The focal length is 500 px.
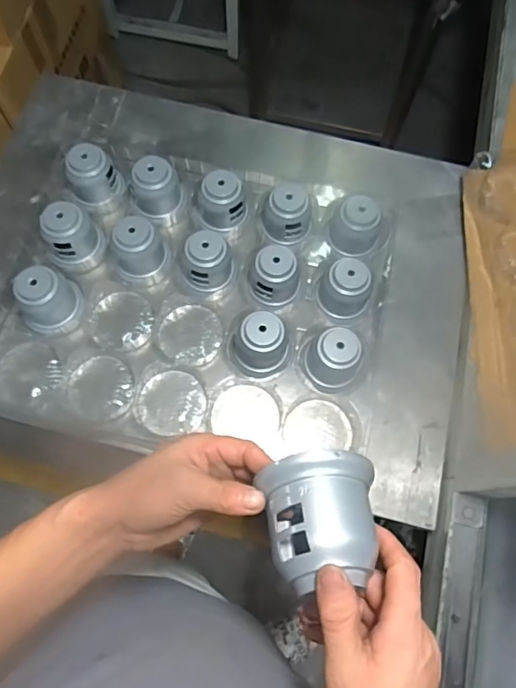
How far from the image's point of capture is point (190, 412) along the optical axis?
0.726 m

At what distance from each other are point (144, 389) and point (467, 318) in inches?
19.51

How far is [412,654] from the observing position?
0.293 metres

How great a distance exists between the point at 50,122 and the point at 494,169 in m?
0.772

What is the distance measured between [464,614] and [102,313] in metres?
0.644

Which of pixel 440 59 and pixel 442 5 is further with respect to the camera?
pixel 440 59

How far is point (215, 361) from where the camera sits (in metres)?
0.742

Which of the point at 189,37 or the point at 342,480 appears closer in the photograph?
the point at 342,480

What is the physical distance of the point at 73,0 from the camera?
1444 mm

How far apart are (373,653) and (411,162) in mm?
810

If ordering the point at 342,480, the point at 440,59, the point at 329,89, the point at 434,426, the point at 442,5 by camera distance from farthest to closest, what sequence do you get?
the point at 440,59
the point at 329,89
the point at 442,5
the point at 434,426
the point at 342,480

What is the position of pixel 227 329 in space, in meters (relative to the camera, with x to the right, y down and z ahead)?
(-0.046, -0.021, 0.751)

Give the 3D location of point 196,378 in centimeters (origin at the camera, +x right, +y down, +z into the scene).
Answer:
(-9.1, 5.2, 73.8)

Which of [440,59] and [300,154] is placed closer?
[300,154]

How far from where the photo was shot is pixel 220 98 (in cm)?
222.9

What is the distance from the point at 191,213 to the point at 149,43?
1.639 metres

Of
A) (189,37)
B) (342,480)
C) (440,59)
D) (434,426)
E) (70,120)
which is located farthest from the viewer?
(440,59)

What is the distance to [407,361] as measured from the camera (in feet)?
2.443

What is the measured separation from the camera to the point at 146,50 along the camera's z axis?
2086 mm

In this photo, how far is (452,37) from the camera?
216.2 centimetres

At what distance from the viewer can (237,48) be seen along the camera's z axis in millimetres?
2003

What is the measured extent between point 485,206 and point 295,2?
1.341 m

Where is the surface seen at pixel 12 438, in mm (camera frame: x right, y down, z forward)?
(-819, 315, 1665)
